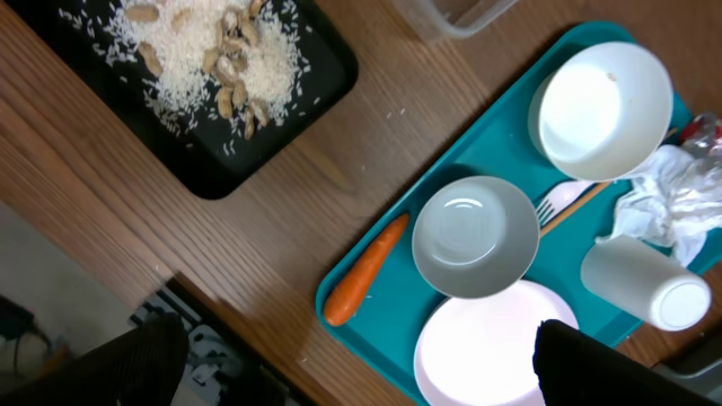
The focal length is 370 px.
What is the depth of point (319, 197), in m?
0.370
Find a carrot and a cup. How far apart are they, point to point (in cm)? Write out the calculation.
Carrot: at (346, 297), depth ≈ 36.5 cm
Cup: at (633, 276), depth ≈ 34.5 cm
Offset in the image plane ≈ 27.4 cm
Depth offset = 36.5 − 34.5 = 2.0 cm
Distance = √(offset in the image plane² + depth offset²) = √(27.4² + 2.0²) = 27.5 cm
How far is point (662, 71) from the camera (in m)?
0.309
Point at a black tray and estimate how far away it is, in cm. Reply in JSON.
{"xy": [211, 173], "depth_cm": 35.5}
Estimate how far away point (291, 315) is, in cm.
39.8
